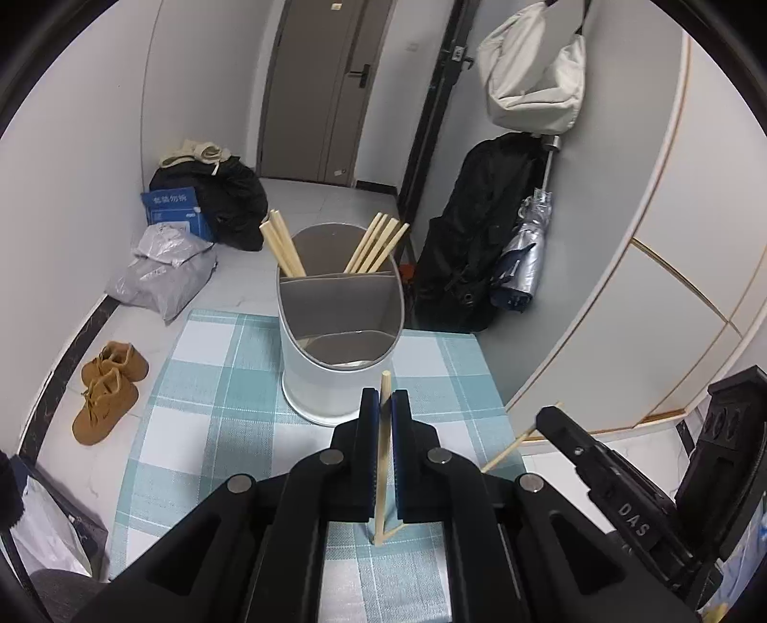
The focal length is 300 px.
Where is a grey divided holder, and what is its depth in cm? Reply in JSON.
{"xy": [339, 323], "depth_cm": 27.3}
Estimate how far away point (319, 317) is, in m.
0.26
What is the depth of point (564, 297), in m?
0.41
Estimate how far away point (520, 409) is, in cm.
54.2
